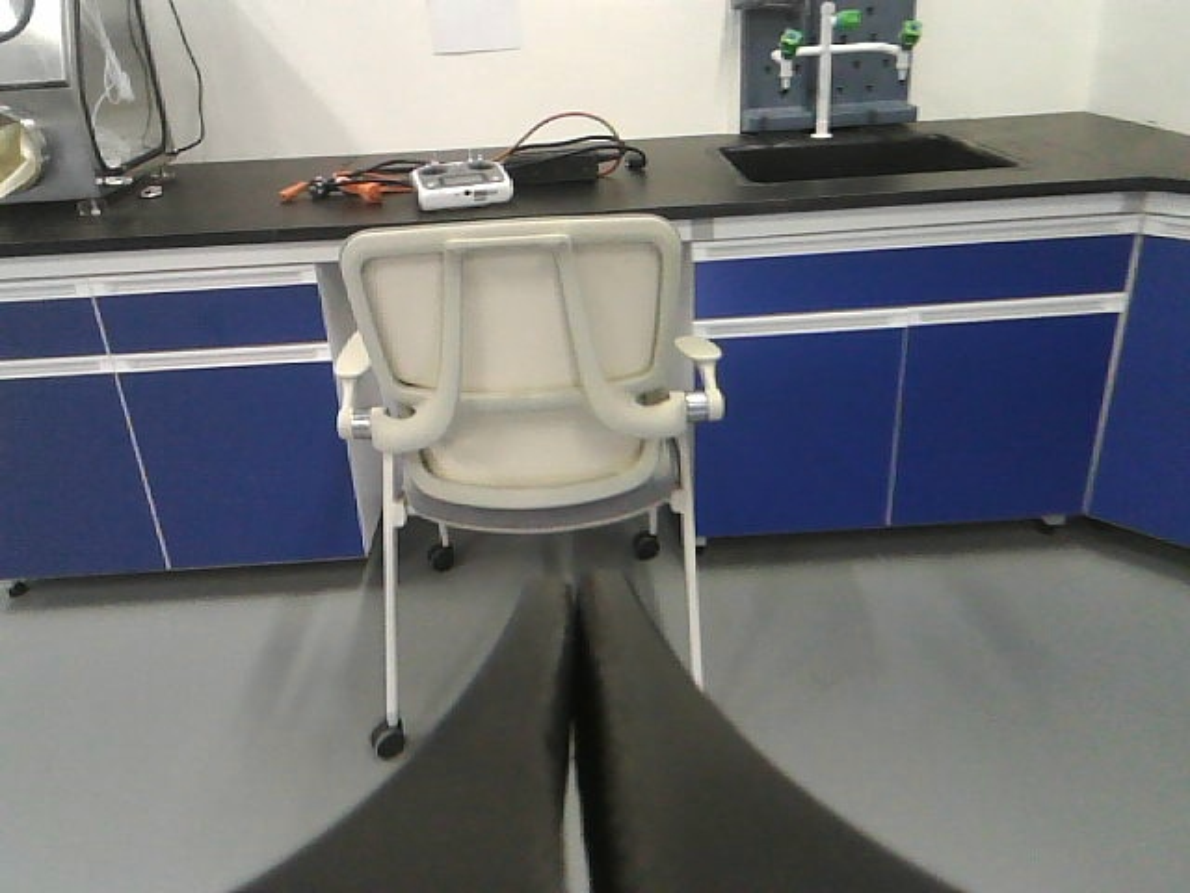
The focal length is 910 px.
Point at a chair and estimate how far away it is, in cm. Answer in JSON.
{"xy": [512, 373], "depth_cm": 119.8}
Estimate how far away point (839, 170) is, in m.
1.990
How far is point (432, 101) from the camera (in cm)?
214.1
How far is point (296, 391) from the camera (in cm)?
166.7
